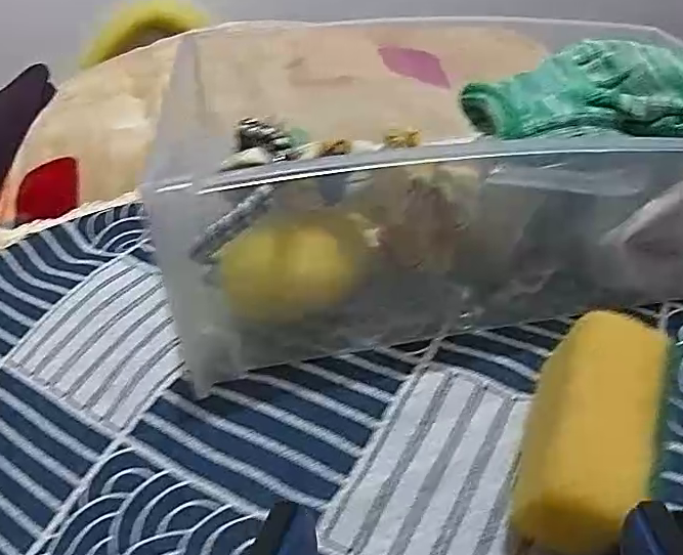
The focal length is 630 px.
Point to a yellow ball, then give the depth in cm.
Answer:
(288, 268), 18.2 cm

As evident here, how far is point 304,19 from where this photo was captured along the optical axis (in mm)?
1460

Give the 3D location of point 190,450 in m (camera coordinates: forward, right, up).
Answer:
(0.185, -0.048, -0.051)

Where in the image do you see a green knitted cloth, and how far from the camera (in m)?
(615, 89), 0.203 m

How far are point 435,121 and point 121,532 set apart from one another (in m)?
0.257

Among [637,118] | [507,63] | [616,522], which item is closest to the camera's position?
[616,522]

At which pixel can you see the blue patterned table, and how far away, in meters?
(83, 432), 0.192 meters

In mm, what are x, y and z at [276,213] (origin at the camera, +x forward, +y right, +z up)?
(168, -18, 17)

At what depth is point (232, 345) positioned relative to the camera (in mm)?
195

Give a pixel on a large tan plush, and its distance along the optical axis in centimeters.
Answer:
(103,145), 58.0 centimeters

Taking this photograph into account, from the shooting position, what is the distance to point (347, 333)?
0.665 ft

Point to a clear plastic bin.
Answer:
(472,268)

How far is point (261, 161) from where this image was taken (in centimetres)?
18.2

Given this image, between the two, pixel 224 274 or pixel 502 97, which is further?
pixel 502 97

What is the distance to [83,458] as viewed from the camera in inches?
7.24

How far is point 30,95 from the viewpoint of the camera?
68.6cm

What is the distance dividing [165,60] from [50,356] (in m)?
0.565

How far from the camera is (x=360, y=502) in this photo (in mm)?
166

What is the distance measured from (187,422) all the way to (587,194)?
0.471 ft

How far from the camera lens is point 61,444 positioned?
188 millimetres

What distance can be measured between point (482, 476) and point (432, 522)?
2.1 centimetres

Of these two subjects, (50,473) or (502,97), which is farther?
(502,97)
